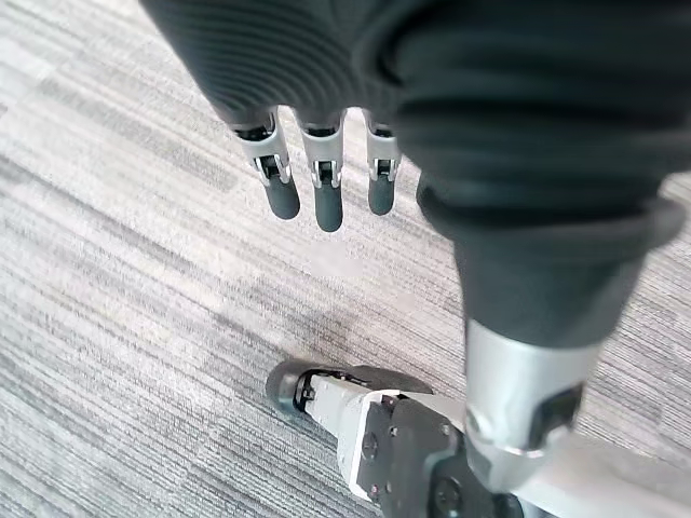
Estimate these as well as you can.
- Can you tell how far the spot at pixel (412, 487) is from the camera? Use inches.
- about 6.0 in
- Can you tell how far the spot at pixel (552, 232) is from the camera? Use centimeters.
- about 4.7 cm
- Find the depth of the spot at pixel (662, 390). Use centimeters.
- about 42.6 cm
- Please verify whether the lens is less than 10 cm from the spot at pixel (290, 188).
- no
